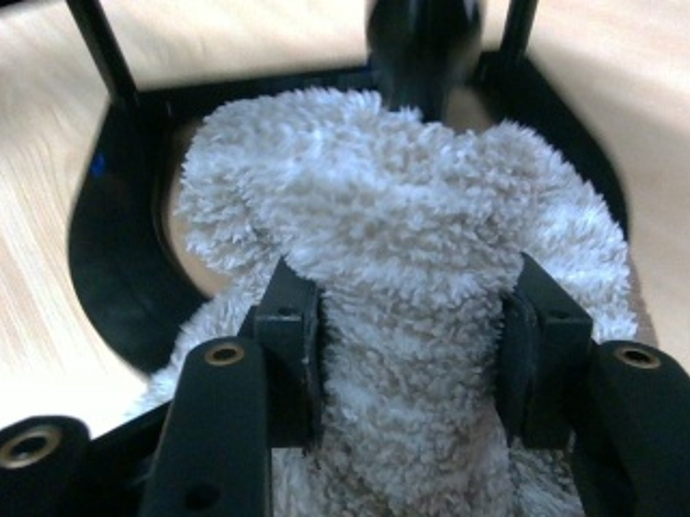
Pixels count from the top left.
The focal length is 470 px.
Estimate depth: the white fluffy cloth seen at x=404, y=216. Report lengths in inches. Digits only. 3.3
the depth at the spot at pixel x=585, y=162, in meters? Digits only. 0.239
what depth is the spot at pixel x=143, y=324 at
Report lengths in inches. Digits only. 7.6
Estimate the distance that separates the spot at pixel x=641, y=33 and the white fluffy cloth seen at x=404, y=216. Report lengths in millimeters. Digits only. 365
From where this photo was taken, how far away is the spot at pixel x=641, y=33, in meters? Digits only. 0.338
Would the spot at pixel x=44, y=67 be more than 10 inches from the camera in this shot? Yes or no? yes
